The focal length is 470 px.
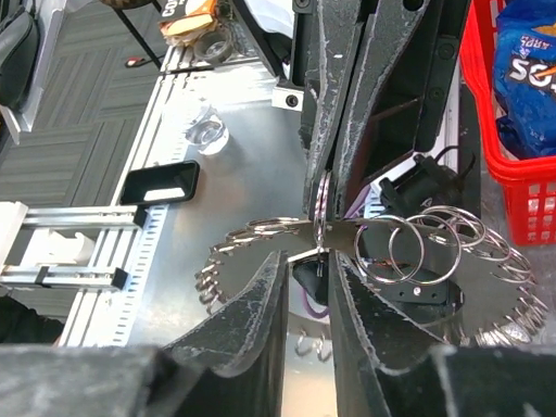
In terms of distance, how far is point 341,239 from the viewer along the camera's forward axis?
0.505ft

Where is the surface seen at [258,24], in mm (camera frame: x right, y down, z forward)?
(-21, -215, 549)

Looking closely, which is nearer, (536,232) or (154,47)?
(536,232)

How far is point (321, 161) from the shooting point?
14.4 cm

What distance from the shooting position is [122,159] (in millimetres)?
2138

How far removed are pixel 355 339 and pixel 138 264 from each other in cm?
73.3

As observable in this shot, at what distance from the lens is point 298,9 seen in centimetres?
19.7

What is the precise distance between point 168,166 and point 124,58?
1.94m

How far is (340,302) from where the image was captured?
10.3 cm

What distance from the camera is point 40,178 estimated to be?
2.29 m

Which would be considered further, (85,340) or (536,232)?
(85,340)

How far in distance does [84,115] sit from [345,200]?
98.68 inches

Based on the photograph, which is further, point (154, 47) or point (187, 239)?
point (154, 47)

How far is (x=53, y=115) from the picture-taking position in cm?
250.5

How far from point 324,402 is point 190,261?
0.985 ft

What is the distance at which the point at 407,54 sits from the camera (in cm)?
18.5

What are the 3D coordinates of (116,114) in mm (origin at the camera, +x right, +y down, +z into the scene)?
(-770, -452, 2310)

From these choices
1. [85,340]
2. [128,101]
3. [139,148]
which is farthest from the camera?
[128,101]

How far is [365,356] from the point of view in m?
0.07

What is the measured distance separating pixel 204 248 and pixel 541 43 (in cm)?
52.8

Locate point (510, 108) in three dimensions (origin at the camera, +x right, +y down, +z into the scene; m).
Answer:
(0.225, -0.097, 0.435)

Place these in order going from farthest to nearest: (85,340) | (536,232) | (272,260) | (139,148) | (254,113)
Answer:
(139,148) → (254,113) → (85,340) → (536,232) → (272,260)

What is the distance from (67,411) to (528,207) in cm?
49.0
